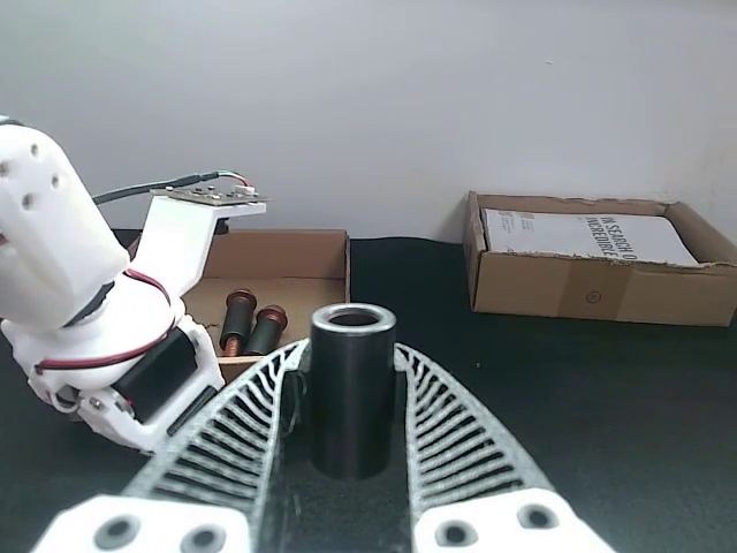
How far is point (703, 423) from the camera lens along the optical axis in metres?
0.291

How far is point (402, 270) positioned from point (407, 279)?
0.015 meters

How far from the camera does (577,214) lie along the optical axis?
0.451m

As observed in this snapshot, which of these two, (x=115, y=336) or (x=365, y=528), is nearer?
(x=115, y=336)

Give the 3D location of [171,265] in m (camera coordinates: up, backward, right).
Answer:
(0.001, -0.212, -0.078)

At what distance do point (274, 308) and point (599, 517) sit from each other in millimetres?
217

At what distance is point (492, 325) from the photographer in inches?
14.52

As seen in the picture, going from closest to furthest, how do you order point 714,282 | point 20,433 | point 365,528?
point 365,528
point 20,433
point 714,282

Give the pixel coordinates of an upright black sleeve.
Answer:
(354, 386)

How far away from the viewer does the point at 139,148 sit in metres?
0.459

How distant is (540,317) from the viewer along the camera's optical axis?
37.7 centimetres

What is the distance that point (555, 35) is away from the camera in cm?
39.6

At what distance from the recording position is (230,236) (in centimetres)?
40.3

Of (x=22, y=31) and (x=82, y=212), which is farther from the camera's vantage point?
(x=22, y=31)

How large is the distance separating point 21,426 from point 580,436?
0.306 metres

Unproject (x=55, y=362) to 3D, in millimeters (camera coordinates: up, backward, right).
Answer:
(-31, -174, -102)

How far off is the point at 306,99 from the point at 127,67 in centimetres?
14.7

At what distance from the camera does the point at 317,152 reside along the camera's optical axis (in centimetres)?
45.0
